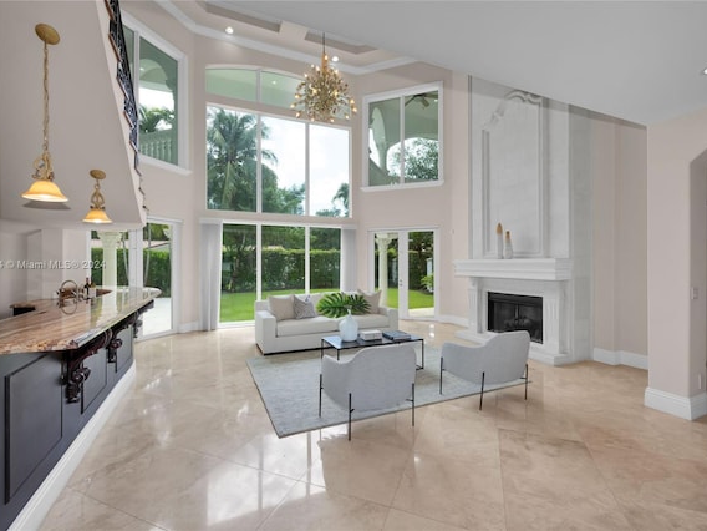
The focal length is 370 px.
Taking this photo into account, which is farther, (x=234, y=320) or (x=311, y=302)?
(x=234, y=320)

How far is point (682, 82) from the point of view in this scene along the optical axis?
2.80 m

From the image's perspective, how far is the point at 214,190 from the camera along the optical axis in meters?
7.87

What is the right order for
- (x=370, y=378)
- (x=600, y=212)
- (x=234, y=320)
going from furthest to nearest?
1. (x=234, y=320)
2. (x=600, y=212)
3. (x=370, y=378)

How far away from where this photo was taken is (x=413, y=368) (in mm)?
3227

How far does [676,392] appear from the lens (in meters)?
3.55

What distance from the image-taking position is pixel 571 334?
541 cm

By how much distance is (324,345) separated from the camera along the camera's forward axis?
4.77 metres

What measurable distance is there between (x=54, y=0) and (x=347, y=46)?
7.91 meters

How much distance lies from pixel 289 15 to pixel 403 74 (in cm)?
803

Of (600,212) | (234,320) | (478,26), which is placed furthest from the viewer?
(234,320)

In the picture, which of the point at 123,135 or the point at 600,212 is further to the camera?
the point at 600,212

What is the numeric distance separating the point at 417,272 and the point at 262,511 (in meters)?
7.16

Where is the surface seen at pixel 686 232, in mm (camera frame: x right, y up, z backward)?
(3064, 303, -3471)

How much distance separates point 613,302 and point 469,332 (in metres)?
2.31

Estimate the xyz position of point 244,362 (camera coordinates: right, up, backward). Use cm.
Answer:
(-158, -140, -529)

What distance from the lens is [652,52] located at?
232 cm

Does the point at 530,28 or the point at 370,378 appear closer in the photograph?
the point at 530,28

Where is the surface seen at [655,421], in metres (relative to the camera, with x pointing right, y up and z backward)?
(2.75, -1.42, -3.42)

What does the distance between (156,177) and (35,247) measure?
3287 mm

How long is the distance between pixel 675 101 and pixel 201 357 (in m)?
6.18

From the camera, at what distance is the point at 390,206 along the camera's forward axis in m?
9.01

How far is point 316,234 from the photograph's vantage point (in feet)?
29.5
